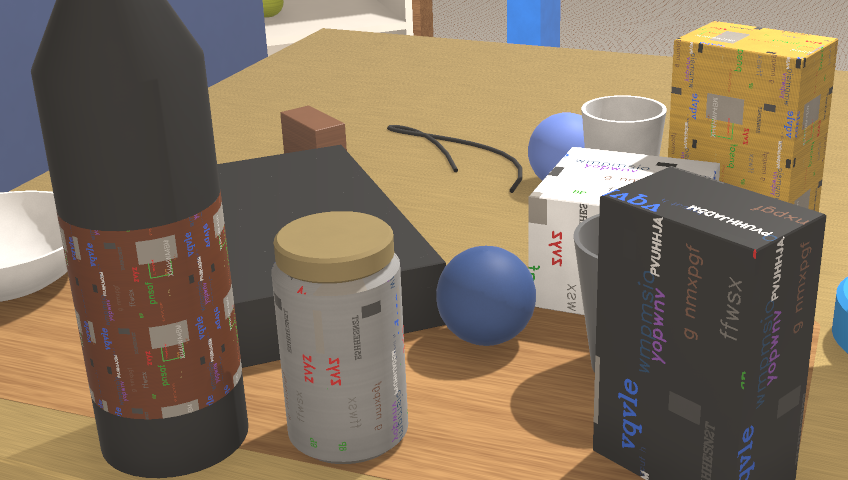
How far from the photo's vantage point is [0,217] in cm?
95.1

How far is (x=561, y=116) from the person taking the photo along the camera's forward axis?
1.008m

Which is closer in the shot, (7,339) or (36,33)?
(7,339)

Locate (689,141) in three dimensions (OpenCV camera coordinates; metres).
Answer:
(0.194, -0.072, 0.856)

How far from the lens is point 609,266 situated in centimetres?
61.8

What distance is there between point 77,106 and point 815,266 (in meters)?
0.374

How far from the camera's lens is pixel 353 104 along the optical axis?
1.270m

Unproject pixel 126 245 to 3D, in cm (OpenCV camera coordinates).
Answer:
(-15.4, 0.3, 60.6)

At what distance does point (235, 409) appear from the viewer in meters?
0.683

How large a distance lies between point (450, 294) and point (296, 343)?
5.87 inches

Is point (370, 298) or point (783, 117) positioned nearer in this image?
point (370, 298)

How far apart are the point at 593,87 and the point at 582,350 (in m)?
0.573

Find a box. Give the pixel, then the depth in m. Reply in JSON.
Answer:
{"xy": [703, 328], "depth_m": 0.581}

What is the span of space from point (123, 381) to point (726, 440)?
12.71 inches

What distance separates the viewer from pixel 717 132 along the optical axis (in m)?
0.839

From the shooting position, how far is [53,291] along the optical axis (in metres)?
0.888

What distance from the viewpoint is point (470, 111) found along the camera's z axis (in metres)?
1.234

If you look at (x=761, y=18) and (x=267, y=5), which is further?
(x=761, y=18)
